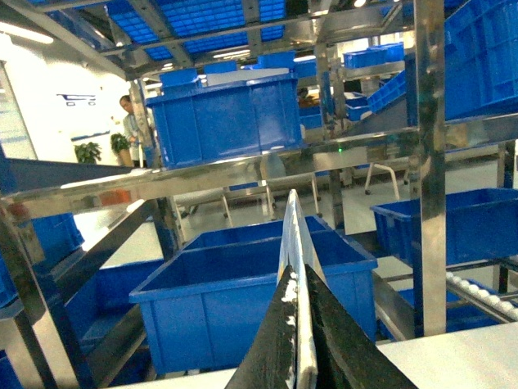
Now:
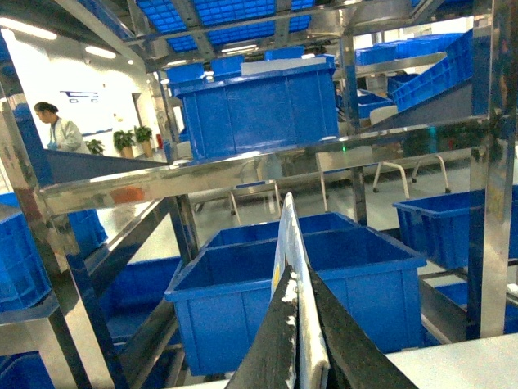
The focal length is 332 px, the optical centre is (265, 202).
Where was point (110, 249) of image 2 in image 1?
[82, 253]
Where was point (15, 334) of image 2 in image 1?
out of view
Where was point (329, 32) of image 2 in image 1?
[306, 40]
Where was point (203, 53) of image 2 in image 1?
[180, 62]
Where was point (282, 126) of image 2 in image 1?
[247, 134]
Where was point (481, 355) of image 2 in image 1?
[422, 353]
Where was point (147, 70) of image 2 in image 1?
[127, 78]
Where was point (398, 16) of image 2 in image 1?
[371, 25]
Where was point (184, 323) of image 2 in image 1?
[148, 323]
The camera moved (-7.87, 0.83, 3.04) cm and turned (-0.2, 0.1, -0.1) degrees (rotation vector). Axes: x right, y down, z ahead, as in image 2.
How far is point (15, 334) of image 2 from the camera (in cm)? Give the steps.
In image 1: out of view, so can't triangulate
Depth by eye ~ 52.3 cm
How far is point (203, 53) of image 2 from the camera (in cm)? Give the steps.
In image 1: (180, 62)
Lens distortion: small
With the camera's turn undone = (180, 62) rotated by (0.2, -0.1, 0.1) degrees = (180, 60)
Parallax in x = 180 - 203 = -23 px
Pixels from centre = 180 - 265 = -85 px
Depth = (focal length * move right - pixels from centre * move ahead) / parallax = (332 * (-7.87) - (-85) * 3.04) / (-23) = (-2612.84 - (-258.4)) / (-23) = -2354.44 / (-23) = 102.4 cm
